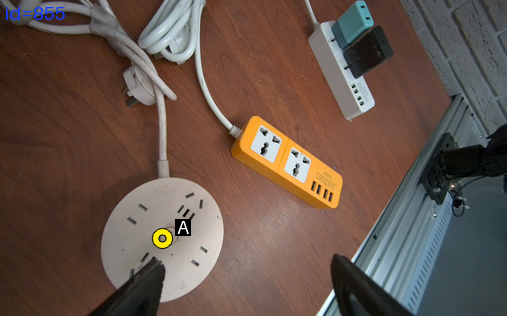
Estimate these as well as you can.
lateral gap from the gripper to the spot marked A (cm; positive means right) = -7.7
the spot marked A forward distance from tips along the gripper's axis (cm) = 4.8
